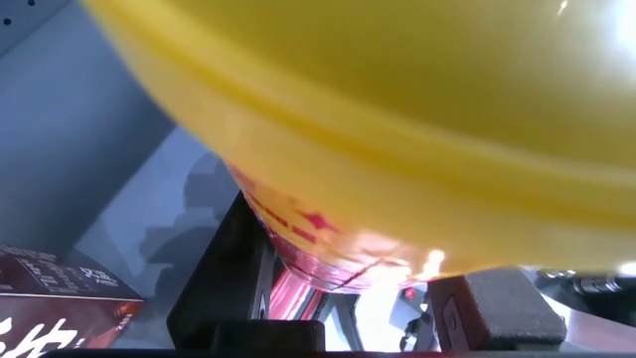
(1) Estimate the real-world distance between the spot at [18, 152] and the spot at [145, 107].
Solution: They're about 92 mm apart.
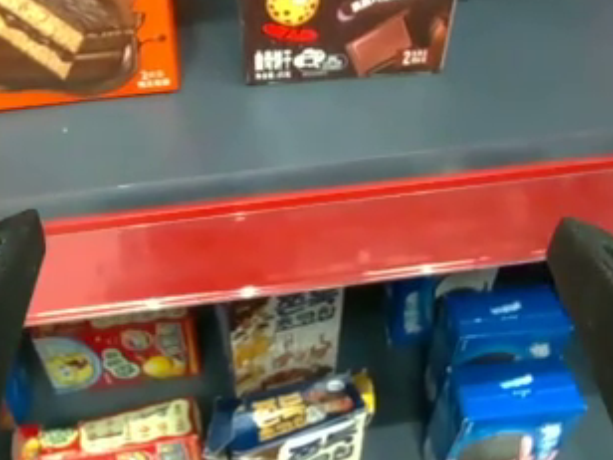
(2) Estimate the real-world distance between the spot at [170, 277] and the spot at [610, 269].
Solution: They're about 168 mm apart.
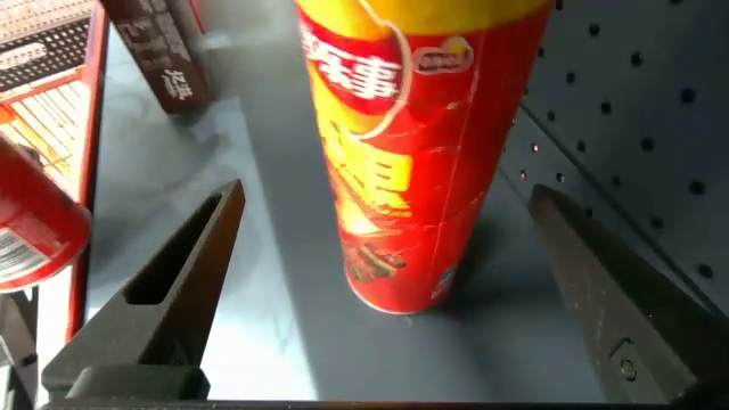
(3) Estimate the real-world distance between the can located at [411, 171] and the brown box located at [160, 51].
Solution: They're about 277 mm apart.
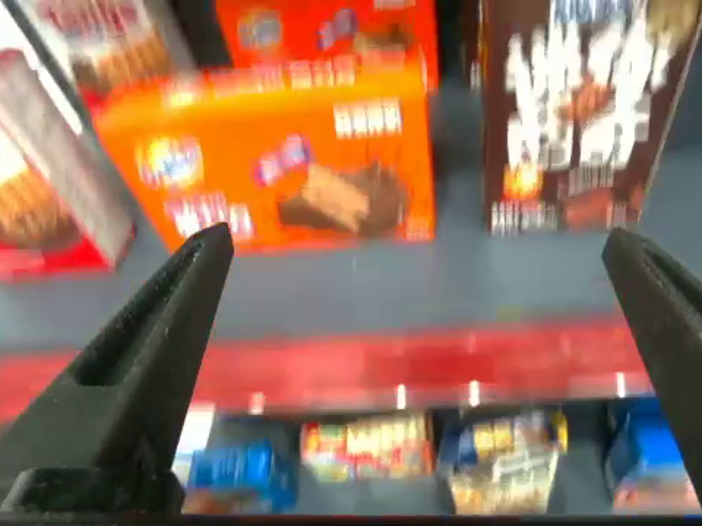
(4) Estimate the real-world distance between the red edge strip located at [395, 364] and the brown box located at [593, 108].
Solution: They're about 157 mm apart.
